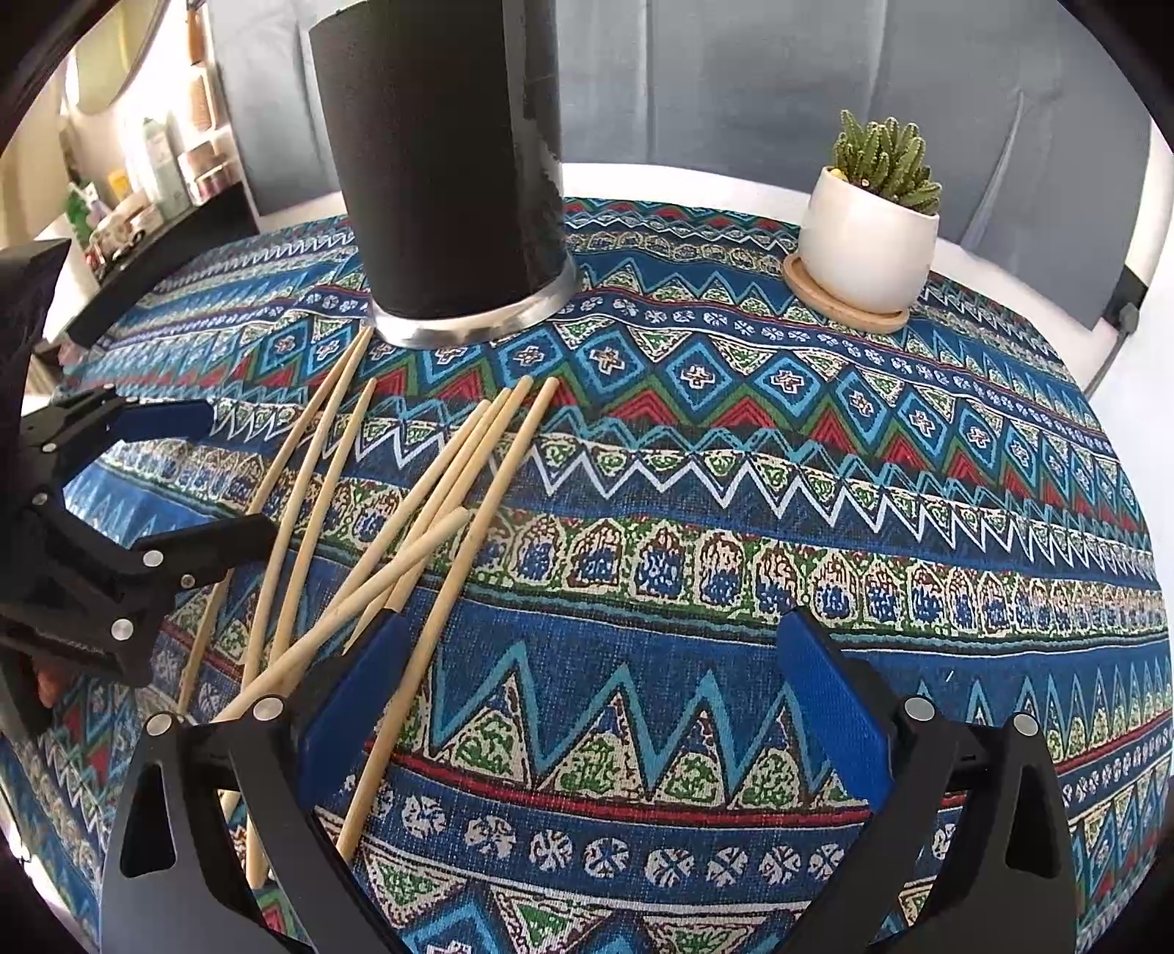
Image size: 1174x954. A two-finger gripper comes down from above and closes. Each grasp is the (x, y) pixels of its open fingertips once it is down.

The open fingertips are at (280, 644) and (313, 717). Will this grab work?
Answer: Yes

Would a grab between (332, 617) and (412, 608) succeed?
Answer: No

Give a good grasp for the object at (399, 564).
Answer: [[350, 581], [393, 648]]

